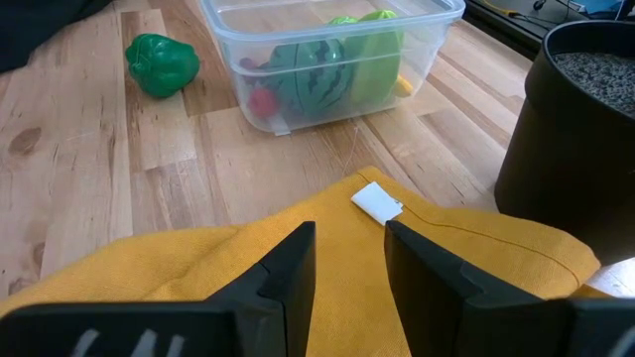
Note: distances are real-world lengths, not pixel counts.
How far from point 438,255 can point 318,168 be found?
15.5 cm

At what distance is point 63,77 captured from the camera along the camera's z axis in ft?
0.93

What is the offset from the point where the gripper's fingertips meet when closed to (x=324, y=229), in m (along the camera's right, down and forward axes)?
(-0.009, 0.008, 0.070)

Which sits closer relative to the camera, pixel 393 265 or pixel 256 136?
pixel 393 265

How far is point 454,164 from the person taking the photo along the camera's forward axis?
0.24 m

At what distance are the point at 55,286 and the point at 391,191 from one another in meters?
0.17

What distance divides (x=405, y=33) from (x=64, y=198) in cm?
24.0

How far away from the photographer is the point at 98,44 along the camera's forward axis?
12.79 inches

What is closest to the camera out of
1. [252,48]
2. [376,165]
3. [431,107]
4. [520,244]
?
[520,244]

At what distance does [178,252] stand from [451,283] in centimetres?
13.6

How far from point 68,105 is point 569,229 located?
1.154 ft

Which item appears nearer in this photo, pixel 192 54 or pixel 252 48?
pixel 252 48

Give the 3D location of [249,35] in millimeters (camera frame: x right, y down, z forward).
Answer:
(-40, -81, 180)

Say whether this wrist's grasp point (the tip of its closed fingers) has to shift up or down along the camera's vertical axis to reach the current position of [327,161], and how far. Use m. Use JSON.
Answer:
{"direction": "up", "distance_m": 0.032}

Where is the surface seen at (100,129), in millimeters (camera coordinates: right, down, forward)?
(-164, -38, 240)

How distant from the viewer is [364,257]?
0.568ft

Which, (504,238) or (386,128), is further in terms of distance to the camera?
(386,128)

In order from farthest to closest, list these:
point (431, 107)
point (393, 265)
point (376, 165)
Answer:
point (431, 107) > point (376, 165) > point (393, 265)

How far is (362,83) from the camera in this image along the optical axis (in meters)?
0.24

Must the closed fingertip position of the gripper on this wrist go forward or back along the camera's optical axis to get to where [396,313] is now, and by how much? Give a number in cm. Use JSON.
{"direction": "forward", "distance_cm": 4.6}

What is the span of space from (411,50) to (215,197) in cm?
16.9

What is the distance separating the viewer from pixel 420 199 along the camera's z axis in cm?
19.5

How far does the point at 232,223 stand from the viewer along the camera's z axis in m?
0.19

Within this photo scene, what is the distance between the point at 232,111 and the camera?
0.869ft

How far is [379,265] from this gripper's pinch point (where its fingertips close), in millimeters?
70

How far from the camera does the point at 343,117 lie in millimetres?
260

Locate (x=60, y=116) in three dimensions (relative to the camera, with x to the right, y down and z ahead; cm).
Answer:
(-20.0, -4.9, 24.7)
